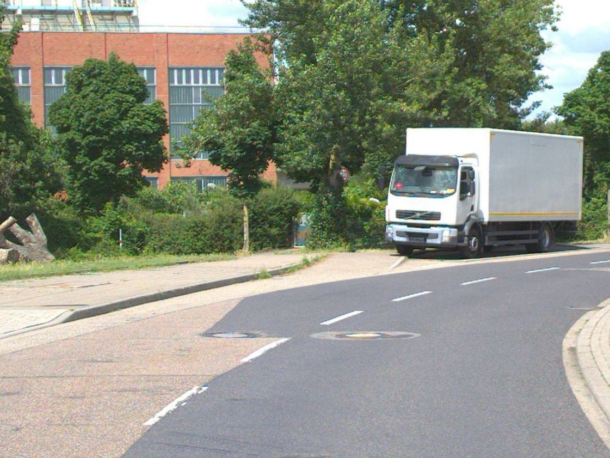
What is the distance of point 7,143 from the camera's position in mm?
62855

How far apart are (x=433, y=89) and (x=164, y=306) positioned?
81.3 ft

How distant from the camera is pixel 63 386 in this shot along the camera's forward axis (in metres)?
16.7

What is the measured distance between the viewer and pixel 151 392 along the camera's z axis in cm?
1617

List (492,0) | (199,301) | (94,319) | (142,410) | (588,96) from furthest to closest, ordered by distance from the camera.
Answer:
1. (588,96)
2. (492,0)
3. (199,301)
4. (94,319)
5. (142,410)

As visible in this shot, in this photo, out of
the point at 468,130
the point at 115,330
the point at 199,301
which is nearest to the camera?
the point at 115,330

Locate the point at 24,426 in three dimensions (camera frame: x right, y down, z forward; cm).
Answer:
(-206, 144, 1371)

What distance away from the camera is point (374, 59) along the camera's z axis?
51.7 metres

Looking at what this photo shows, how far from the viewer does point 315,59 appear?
52.2 m

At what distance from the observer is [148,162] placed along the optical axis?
71.0 meters

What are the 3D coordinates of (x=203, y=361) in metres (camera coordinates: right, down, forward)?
(-1.05, 1.37, 19.39)

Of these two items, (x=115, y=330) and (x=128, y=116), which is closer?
(x=115, y=330)

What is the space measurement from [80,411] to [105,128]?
55107mm

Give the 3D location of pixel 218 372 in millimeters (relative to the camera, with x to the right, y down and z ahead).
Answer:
(-836, 1376, 17986)

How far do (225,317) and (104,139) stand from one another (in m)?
43.4

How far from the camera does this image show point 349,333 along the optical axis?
23573mm

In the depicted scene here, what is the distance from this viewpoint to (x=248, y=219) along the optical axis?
7932cm

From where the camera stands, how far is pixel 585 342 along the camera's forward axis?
22419 mm

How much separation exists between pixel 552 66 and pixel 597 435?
149ft

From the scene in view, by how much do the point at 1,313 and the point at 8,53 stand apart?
3681 centimetres

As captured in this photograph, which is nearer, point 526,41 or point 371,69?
point 371,69

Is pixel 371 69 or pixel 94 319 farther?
pixel 371 69

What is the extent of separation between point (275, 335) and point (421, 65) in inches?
1222
